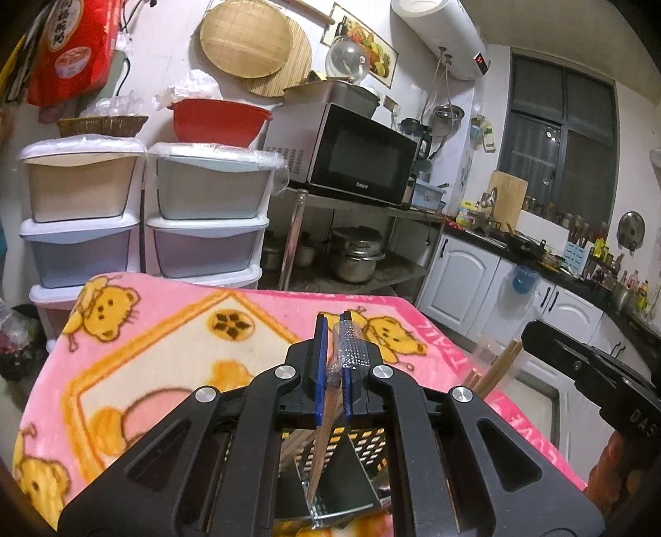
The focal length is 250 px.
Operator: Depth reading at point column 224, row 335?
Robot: Roughly 39.9 cm from the viewpoint.
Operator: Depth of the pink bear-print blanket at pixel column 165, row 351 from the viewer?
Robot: The depth is 31.6 cm.
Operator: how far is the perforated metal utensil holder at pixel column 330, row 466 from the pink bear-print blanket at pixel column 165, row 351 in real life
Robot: Roughly 29.3 cm.
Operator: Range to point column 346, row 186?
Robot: Looks like 78.1 cm.
